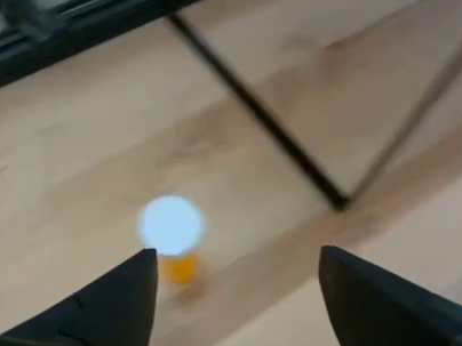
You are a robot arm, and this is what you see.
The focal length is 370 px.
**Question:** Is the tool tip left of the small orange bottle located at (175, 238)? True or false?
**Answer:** false

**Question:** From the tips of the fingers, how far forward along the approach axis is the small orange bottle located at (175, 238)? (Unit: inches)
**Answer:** roughly 1.6 inches

